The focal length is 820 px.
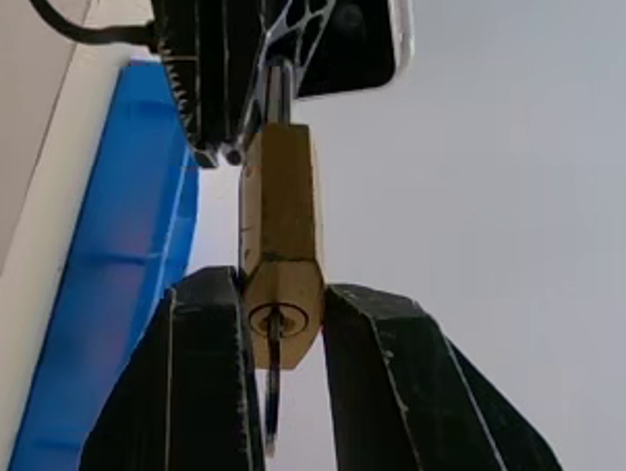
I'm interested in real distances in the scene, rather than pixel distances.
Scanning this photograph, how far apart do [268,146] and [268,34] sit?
0.95 inches

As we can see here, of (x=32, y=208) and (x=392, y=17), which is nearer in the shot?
(x=392, y=17)

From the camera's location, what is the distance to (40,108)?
359mm

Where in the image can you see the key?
(272, 391)

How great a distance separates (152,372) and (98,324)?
1.255ft

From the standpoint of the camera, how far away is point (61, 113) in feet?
1.294

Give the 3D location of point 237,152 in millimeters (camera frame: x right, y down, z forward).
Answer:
(-11, -12, 124)

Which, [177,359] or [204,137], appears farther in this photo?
[204,137]

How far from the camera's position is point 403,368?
0.244 ft

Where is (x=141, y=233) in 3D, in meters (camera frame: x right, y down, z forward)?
(-0.100, -0.001, 0.470)

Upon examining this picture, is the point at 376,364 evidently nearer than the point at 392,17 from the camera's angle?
Yes

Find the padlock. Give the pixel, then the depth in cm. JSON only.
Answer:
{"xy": [280, 241], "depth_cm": 10.3}

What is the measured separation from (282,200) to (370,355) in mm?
35

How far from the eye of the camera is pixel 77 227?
1.549ft

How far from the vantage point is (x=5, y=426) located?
1.249 feet

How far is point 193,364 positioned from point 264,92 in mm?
65

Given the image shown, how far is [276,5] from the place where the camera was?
0.132 m

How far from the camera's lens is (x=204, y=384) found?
7.1 centimetres

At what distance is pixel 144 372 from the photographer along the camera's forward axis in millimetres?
74
